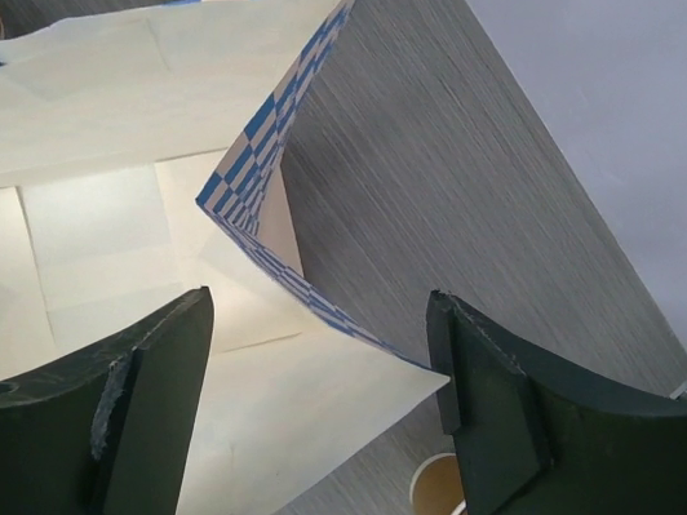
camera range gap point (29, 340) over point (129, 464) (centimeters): 26.0
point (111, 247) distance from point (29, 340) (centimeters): 8.7
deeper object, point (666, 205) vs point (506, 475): point (666, 205)
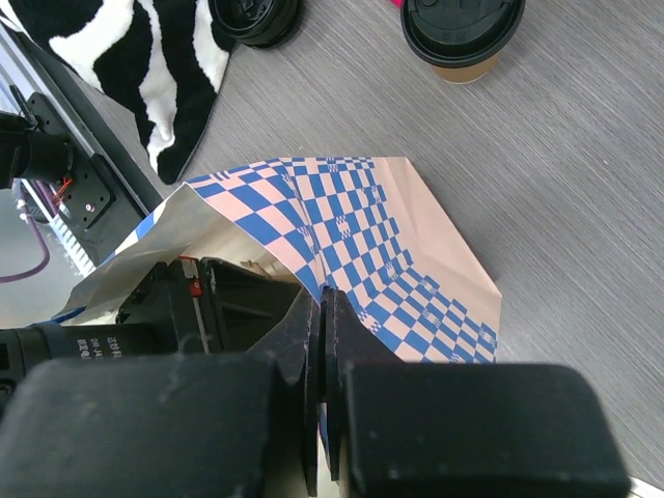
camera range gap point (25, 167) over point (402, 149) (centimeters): 7.7
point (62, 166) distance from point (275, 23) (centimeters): 34.2
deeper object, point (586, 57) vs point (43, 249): point (43, 249)
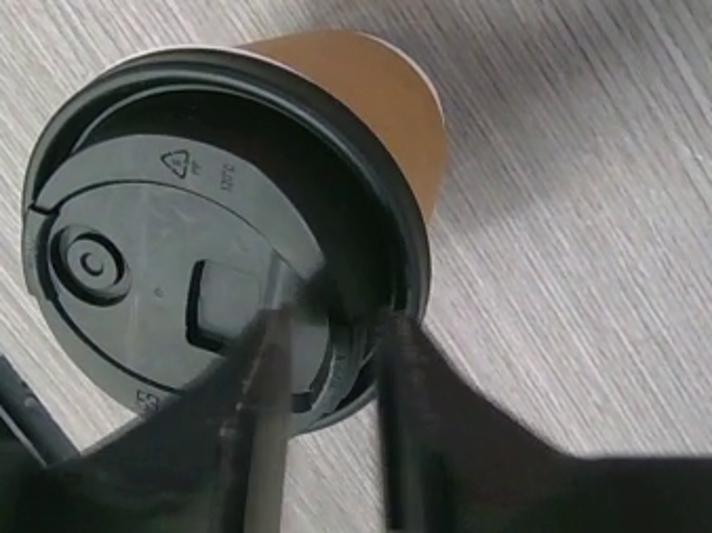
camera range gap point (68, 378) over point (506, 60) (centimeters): 10.8
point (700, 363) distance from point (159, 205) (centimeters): 18.1
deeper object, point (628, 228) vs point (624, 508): point (628, 228)
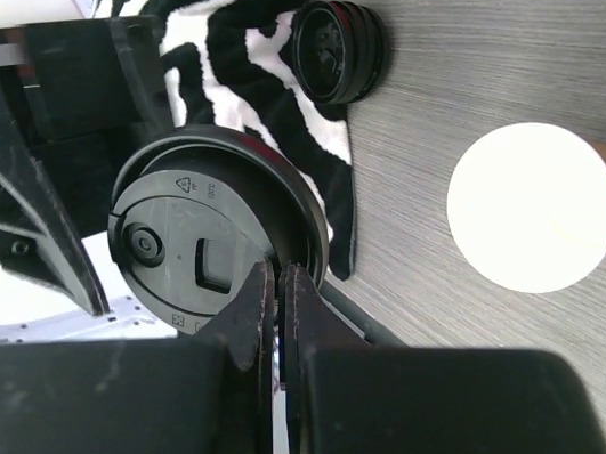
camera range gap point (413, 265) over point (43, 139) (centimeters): 22.0
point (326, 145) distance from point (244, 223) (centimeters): 33.7
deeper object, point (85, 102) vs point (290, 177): point (85, 102)
